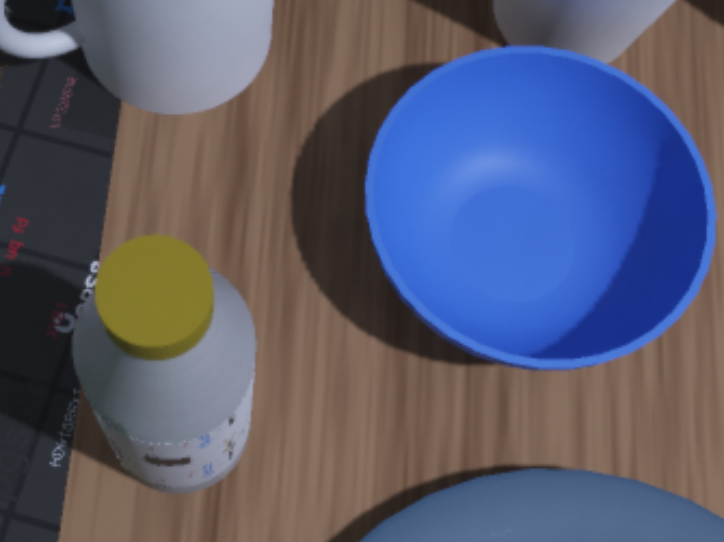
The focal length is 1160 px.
distance camera the bottle @ (167,363)
Reply in plain English.
11.9 inches, roughly.
So how far away from us is the spot at (660,147) in this picture? Reply in plain English.
The camera is 17.9 inches from the spot at (660,147).
Let me know the depth of the spot at (467,322). Reply in plain English.
The spot at (467,322) sits about 17.7 inches away.
Is the distance from the camera to the spot at (675,525) smaller than the distance from the camera to the spot at (720,106)? Return a boolean.
True
Depth of the spot at (111,85) from the viewer? Reply in plain English.
The camera is 18.6 inches from the spot at (111,85).
